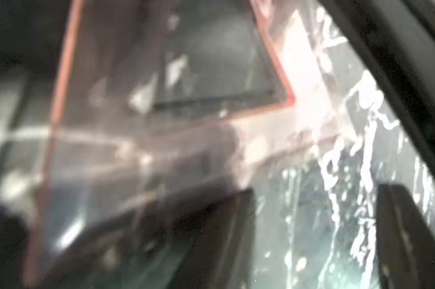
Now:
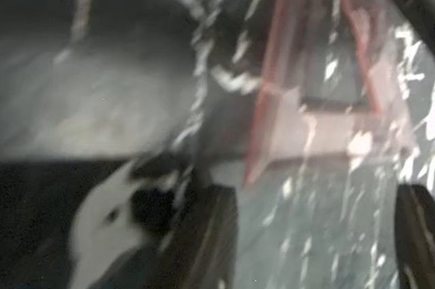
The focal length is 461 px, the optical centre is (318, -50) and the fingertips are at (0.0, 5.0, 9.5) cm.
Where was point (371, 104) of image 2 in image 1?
[275, 89]
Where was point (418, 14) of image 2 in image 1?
out of view
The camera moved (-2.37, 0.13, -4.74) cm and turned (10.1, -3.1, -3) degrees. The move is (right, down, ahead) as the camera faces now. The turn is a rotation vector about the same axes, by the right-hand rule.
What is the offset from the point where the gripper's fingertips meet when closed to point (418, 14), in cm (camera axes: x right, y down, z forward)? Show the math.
Match in image 1: out of view, so can't triangulate
Depth ≈ 11.5 cm
Right of the camera = (x - centre x) × depth / focal length = (418 - 318) × 11.5 / 461 = 2.5 cm
Down from the camera = (y - centre y) × depth / focal length = (14 - (-50)) × 11.5 / 461 = 1.6 cm
From the fingertips = (right, down, depth) - fingertips = (2.5, 1.6, 11.5) - (0.0, 5.0, 9.5) = (2.5, -3.4, 2.0) cm
Between the fingers? no
